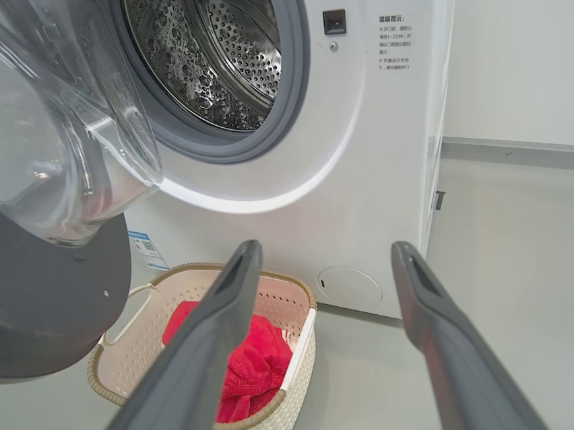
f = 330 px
1. What's the distance from my viewpoint to the surface at (250,170) (inches)?
18.5 in
2. The surface at (213,229) and the surface at (368,369): distance (inches)?
13.1 in
3. Which is nearer to us in this shot, the surface at (570,402) or the surface at (533,66)?
the surface at (570,402)
4. What's the camera's distance to the surface at (536,8) (inches)?
24.7 in
5. Depth to the surface at (368,369), please. Give it in inches.
19.6 in
6. distance from the surface at (533,66) to the surface at (570,402) (inches)?
26.7 in
7. Give the depth of the surface at (186,149) relative to the camera. Give it in inches.
19.4 in
